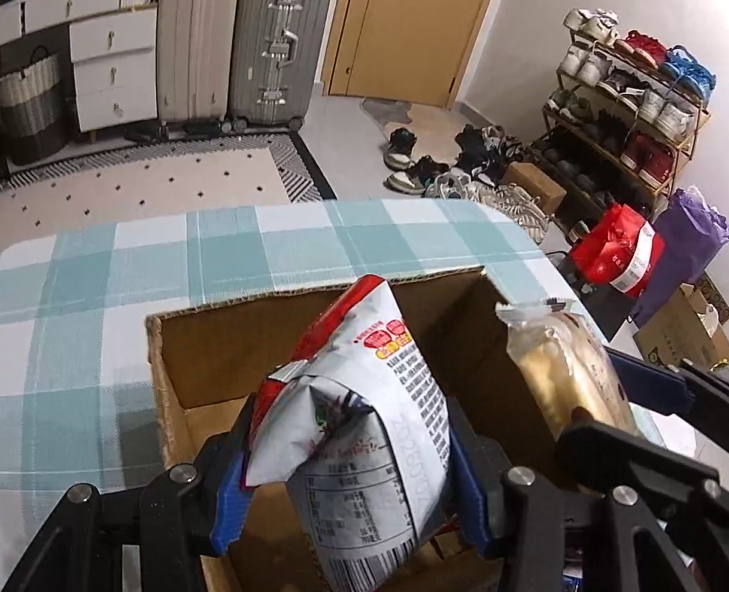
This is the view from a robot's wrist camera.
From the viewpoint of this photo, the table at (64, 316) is 23.5 centimeters away.
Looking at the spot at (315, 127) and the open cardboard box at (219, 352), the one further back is the spot at (315, 127).
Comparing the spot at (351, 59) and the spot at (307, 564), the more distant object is the spot at (351, 59).
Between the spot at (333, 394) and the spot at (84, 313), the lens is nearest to the spot at (333, 394).
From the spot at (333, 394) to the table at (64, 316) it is 29.2 centimeters.
